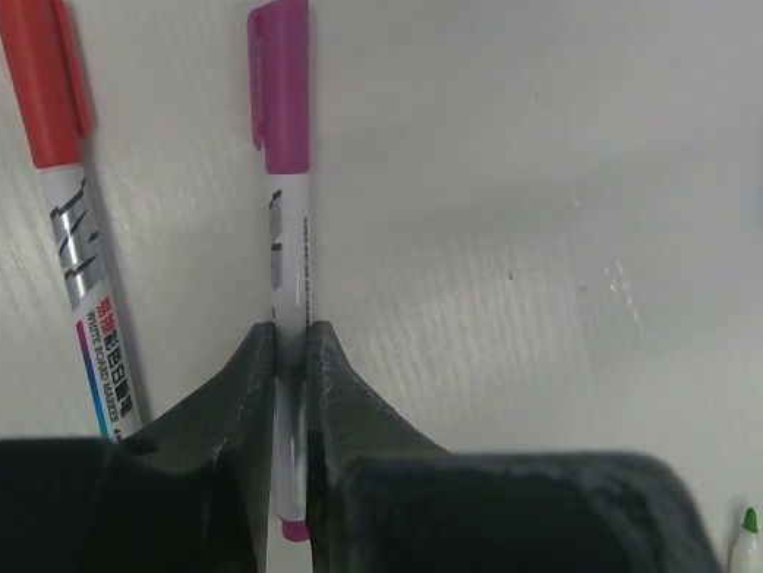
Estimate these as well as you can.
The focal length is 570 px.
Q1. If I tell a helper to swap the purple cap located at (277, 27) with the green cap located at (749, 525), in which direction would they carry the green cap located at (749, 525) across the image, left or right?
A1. Left

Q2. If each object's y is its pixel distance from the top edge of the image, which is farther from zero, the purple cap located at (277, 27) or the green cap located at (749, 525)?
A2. The green cap

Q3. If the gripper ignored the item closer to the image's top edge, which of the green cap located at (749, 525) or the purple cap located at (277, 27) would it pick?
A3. The green cap

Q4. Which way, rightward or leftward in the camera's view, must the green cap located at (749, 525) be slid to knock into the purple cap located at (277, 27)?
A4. Leftward

